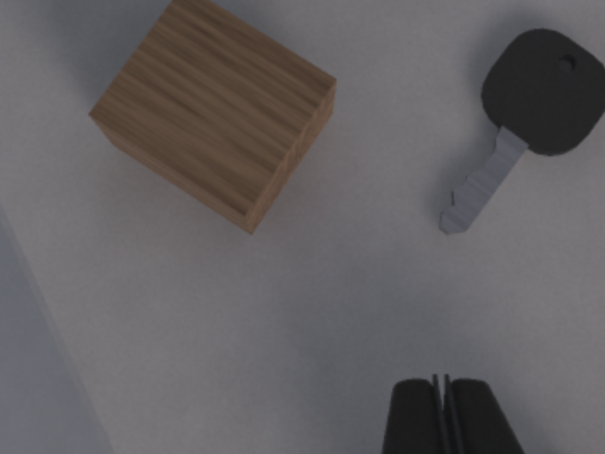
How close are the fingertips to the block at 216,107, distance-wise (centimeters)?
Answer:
approx. 7.6 centimeters
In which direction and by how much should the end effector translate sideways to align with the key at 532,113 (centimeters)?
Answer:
right by 2.6 centimeters
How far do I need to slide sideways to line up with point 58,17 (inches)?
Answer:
left by 3.0 inches
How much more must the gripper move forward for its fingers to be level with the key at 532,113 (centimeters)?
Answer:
approx. 8.6 centimeters
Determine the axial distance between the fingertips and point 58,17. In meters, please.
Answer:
approx. 0.092 meters
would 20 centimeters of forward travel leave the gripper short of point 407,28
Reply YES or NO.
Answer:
NO
